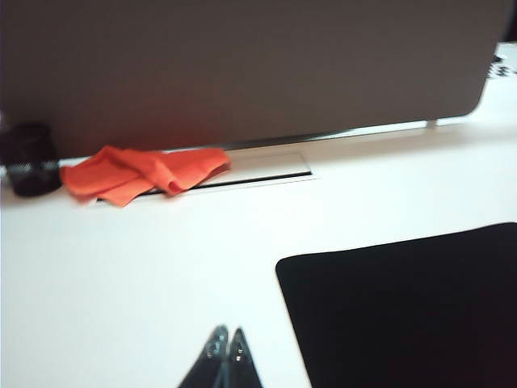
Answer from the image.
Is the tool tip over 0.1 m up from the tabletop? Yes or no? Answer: yes
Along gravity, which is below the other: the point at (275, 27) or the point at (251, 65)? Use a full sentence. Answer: The one that's lower is the point at (251, 65).
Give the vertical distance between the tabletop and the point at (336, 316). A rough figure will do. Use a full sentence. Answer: Relative to the tabletop, the height of the point at (336, 316) is 0.00 m.
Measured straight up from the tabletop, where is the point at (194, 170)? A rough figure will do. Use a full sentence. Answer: Relative to the tabletop, the height of the point at (194, 170) is 0.02 m.
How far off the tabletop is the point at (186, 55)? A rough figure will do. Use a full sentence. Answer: Relative to the tabletop, the height of the point at (186, 55) is 0.20 m.
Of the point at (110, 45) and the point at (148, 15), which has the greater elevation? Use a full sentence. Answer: Of the point at (110, 45) and the point at (148, 15), the point at (148, 15) is higher.
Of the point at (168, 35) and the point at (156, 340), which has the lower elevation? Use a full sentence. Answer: Of the point at (168, 35) and the point at (156, 340), the point at (156, 340) is lower.
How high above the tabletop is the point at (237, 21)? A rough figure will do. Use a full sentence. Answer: Relative to the tabletop, the height of the point at (237, 21) is 0.24 m.
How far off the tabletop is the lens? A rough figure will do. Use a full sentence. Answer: The camera is 0.34 m above the tabletop.
